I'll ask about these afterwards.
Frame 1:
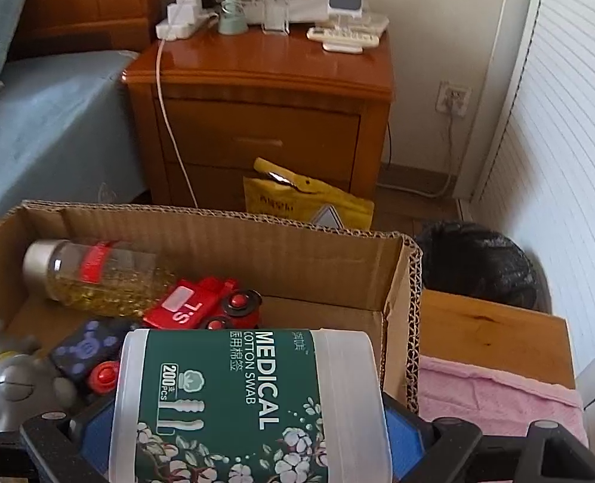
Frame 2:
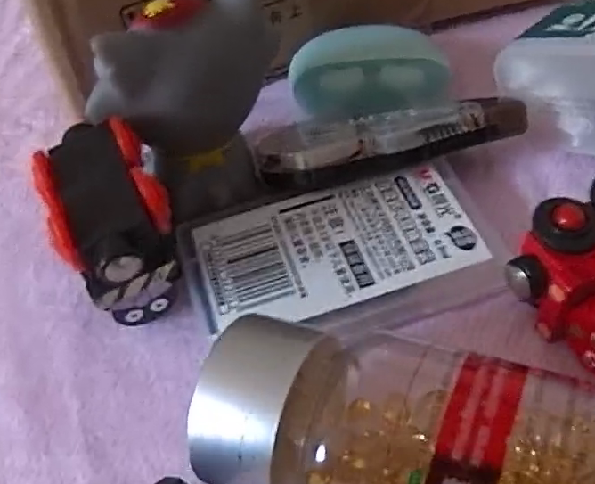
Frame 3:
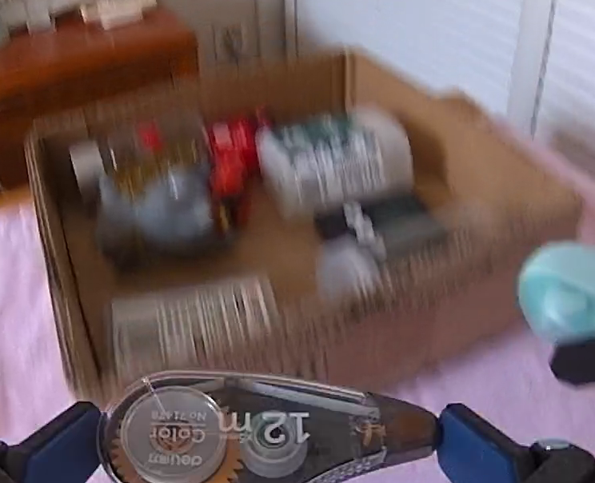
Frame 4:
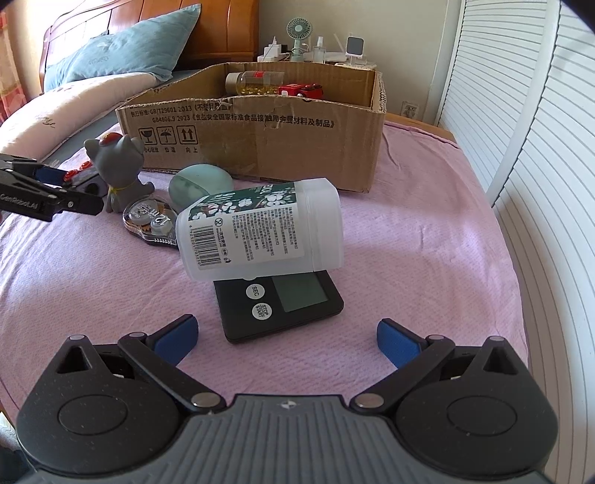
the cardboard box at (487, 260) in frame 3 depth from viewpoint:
253 millimeters
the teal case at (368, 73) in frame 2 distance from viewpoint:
228 millimeters
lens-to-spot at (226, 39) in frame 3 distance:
1342 millimeters
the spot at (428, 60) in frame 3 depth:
927 millimeters
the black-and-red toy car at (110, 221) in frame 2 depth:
157 millimeters
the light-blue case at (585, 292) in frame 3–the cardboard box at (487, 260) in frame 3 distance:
70 millimeters
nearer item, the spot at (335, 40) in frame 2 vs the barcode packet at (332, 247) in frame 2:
the barcode packet at (332, 247) in frame 2
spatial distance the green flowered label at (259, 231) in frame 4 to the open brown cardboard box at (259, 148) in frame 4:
113 millimeters
